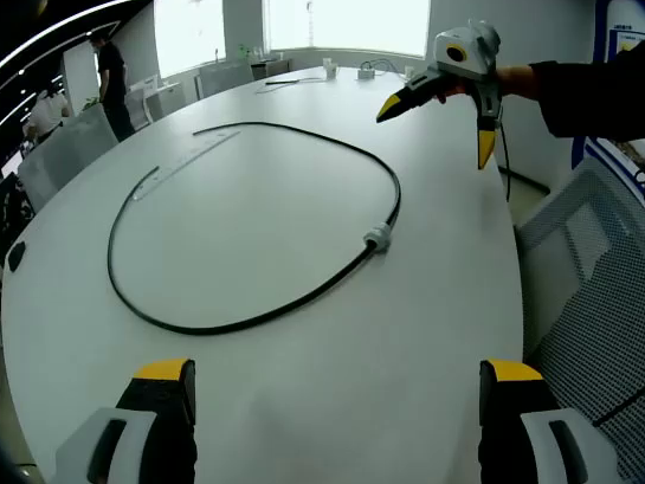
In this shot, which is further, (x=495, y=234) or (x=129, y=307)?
(x=495, y=234)

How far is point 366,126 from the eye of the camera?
537 millimetres

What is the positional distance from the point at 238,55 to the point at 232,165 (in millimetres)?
2987

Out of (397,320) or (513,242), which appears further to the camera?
(513,242)

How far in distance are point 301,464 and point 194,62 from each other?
416.2cm

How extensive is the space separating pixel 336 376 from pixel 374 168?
317 mm

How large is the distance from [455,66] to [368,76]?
1.193 meters

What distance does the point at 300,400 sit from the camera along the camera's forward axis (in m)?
0.156

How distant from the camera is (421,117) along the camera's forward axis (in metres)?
0.622

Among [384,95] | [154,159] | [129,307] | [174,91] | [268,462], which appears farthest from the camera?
[174,91]

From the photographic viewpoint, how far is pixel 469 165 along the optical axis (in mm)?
411

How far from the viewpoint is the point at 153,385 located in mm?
68

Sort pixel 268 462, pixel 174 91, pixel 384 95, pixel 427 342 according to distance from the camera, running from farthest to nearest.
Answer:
1. pixel 174 91
2. pixel 384 95
3. pixel 427 342
4. pixel 268 462

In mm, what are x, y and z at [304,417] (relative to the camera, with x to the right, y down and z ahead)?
(-14, 124, 146)

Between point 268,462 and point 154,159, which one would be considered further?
point 154,159

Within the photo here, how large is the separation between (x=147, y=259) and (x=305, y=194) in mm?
227

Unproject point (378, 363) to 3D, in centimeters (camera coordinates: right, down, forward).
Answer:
(4.2, 9.4, 17.4)

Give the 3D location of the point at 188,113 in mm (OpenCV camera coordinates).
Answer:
(-537, -515, 799)

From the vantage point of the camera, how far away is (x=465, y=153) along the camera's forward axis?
0.453 meters

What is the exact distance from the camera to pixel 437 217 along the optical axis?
296mm

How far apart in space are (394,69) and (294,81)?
1.304m

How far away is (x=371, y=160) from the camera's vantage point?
1.326 ft

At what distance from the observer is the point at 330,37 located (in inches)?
74.05
